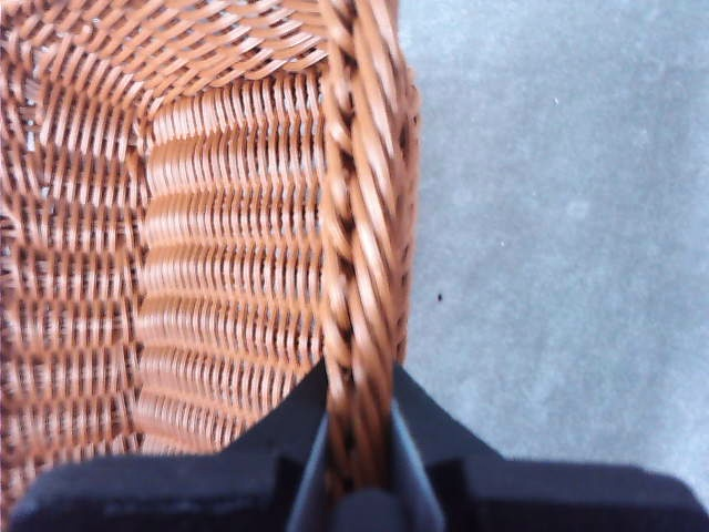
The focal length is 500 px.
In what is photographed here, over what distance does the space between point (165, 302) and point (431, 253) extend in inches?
5.64

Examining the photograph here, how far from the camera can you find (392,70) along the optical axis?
9.9 centimetres

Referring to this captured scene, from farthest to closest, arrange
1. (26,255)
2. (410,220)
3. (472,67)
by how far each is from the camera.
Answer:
(472,67) → (26,255) → (410,220)

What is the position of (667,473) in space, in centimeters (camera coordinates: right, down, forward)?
(13.2, 9.1, 21.7)

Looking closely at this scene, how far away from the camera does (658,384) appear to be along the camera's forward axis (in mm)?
227

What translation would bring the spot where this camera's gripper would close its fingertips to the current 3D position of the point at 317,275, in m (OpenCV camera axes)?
(-0.017, -0.022, 0.055)

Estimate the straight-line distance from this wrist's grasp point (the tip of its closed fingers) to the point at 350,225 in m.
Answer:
0.05

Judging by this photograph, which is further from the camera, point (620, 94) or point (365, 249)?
point (620, 94)

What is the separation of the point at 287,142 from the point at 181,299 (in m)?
0.09

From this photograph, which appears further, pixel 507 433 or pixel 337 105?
pixel 507 433

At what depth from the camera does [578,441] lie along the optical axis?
0.767 feet

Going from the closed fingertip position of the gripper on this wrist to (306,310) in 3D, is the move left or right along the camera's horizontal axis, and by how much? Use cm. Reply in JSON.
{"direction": "left", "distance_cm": 2.2}

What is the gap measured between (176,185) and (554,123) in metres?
0.20

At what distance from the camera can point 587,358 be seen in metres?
0.24

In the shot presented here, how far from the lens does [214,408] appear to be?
215mm

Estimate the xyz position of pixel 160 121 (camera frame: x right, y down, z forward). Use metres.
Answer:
(-0.101, -0.071, 0.249)

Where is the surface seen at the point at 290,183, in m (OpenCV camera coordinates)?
(-0.029, -0.032, 0.200)

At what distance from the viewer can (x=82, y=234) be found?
246mm

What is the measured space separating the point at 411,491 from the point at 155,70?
0.723 feet

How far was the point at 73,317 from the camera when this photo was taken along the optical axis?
0.24m

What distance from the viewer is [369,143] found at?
9.8cm

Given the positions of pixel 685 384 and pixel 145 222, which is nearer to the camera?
pixel 685 384

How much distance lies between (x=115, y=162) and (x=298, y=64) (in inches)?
4.57

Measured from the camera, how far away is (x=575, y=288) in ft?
0.82

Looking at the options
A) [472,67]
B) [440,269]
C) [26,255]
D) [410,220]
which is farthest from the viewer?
[472,67]

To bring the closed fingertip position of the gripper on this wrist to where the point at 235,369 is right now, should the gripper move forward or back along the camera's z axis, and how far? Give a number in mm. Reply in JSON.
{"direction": "forward", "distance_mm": 76}

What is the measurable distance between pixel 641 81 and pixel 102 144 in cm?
27.7
